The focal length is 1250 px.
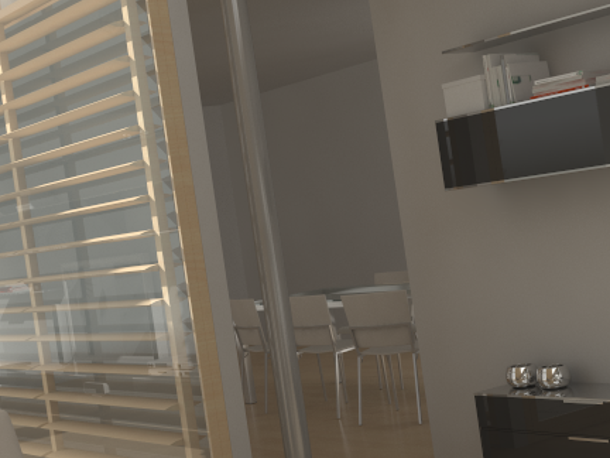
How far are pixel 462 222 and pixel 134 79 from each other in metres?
1.68

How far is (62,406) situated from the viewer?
5.02 m

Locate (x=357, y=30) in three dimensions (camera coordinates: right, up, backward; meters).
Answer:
(0.41, 1.54, -9.83)

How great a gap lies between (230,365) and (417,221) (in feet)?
4.10

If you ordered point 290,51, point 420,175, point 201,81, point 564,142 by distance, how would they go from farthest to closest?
point 201,81, point 290,51, point 420,175, point 564,142

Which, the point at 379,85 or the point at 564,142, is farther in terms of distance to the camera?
the point at 379,85

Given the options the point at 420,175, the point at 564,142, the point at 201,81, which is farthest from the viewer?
the point at 201,81

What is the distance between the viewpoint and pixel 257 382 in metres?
10.6

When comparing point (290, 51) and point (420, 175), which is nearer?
point (420, 175)

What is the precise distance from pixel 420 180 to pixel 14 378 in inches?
88.2

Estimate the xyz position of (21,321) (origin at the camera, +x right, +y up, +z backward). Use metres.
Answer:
(-1.13, -0.37, -4.94)

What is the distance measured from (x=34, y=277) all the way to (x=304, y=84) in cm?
812

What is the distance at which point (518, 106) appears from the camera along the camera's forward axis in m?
5.15

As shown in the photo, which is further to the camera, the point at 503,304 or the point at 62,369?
the point at 503,304

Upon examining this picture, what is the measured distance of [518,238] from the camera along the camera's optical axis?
565 centimetres

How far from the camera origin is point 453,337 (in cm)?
605

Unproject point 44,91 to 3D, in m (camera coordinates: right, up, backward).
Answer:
(-1.07, 0.57, -5.08)

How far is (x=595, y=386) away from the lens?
5.31m

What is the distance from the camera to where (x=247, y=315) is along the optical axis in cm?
884

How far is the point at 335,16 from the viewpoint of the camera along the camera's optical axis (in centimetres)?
894

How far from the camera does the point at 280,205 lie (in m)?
13.4

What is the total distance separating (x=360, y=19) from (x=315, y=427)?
3113 mm

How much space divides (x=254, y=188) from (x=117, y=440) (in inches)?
50.5
